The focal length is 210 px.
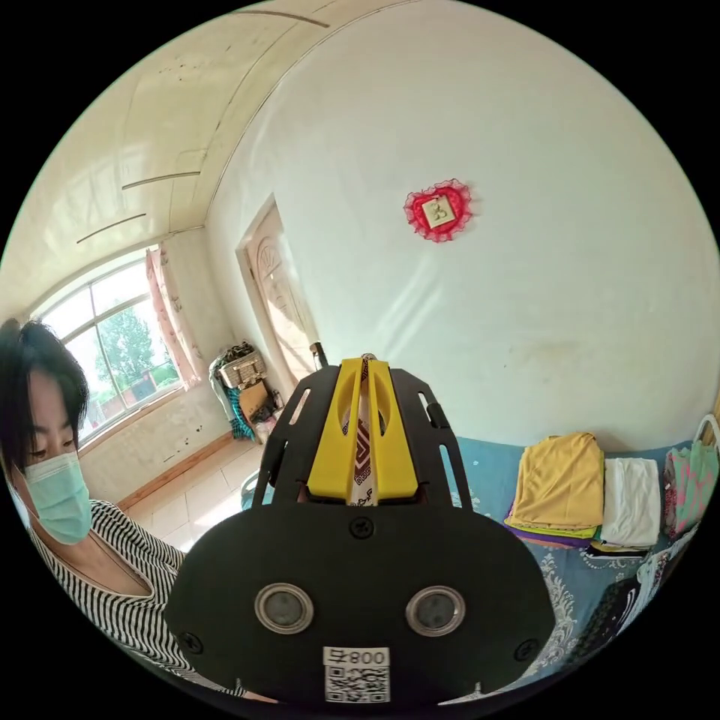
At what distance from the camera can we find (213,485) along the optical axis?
208.6 centimetres

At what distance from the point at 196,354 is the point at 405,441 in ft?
10.807

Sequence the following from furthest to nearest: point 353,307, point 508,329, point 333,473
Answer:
point 353,307, point 508,329, point 333,473

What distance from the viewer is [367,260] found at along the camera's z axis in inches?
38.64

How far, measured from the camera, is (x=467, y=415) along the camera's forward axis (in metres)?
0.974

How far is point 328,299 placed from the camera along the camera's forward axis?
127.2 centimetres

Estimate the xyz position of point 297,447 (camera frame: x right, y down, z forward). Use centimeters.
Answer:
(-2.2, 2.9, 7.0)

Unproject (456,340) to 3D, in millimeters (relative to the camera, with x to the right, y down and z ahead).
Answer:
(433, -111, 875)

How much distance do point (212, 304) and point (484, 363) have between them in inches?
132.80

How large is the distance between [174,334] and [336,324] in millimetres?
2546

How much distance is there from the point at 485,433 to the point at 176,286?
3.798 metres

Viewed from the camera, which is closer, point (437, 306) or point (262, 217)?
point (437, 306)

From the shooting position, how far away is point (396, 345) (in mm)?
1093

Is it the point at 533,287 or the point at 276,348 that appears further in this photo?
the point at 276,348

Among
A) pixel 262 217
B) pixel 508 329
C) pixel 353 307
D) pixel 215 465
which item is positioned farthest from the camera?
pixel 215 465

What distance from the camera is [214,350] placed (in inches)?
103.24

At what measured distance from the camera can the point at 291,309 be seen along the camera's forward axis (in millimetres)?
1740

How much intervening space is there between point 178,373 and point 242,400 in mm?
1098

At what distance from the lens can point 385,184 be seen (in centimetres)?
73.6

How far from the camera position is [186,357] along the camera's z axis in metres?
2.320

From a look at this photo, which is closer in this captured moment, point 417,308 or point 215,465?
point 417,308

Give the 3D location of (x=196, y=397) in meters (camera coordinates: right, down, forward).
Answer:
(-2.393, 0.457, 2.522)

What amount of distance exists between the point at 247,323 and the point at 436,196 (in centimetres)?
234.1
